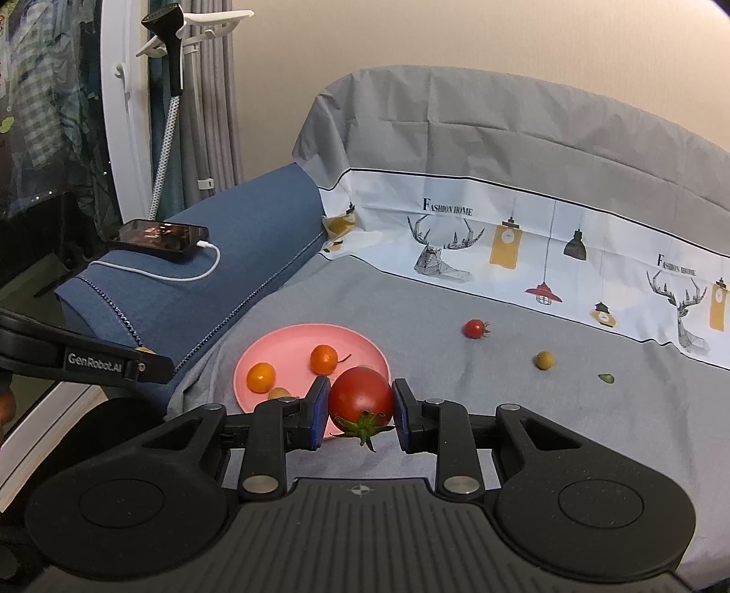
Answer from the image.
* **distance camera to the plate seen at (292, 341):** 49.0 centimetres
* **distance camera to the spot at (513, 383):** 44.4 centimetres
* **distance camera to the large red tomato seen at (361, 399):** 12.4 centimetres
